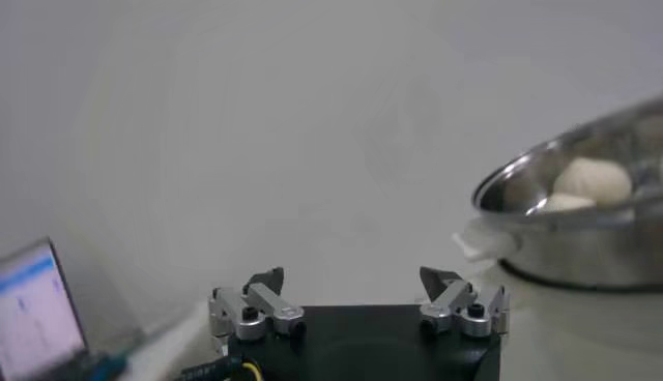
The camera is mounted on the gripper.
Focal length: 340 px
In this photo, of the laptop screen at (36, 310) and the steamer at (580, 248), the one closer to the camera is the steamer.
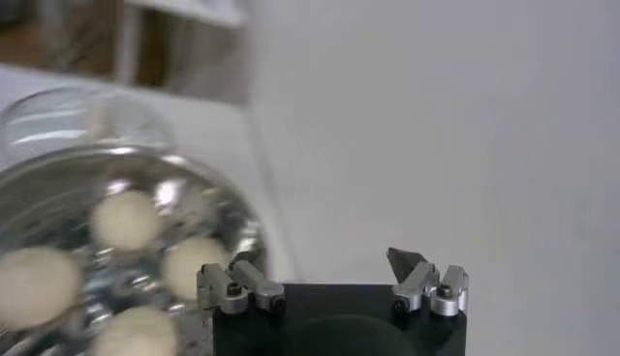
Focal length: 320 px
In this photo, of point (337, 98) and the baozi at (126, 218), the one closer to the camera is the baozi at (126, 218).
